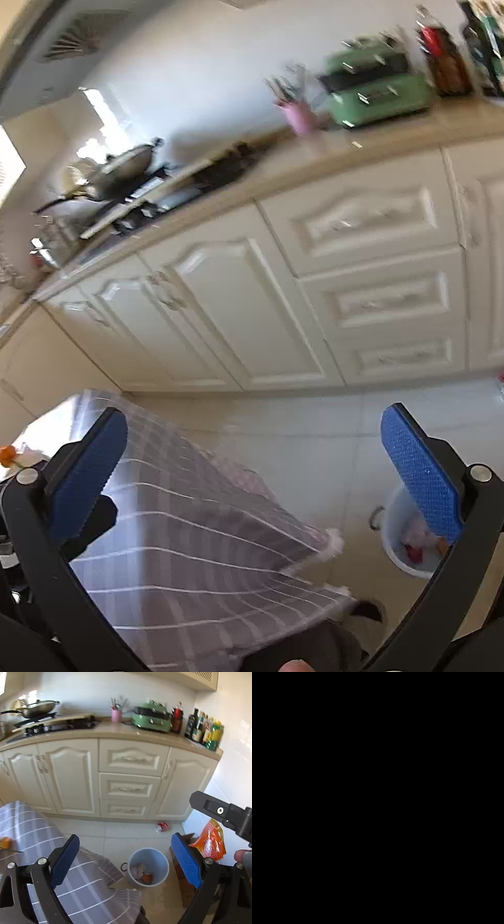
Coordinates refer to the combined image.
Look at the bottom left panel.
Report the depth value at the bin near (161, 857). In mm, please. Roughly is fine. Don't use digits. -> six hundred eighty-six millimetres
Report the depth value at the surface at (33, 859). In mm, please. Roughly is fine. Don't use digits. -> one hundred seventy-three millimetres
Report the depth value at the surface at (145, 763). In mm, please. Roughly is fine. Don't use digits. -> seven hundred twenty-nine millimetres
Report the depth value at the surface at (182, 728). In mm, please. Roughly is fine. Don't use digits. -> eight hundred sixty-nine millimetres
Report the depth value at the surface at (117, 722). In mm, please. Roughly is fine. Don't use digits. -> eight hundred ninety-two millimetres
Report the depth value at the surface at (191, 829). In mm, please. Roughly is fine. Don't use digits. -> one thousand twenty-five millimetres
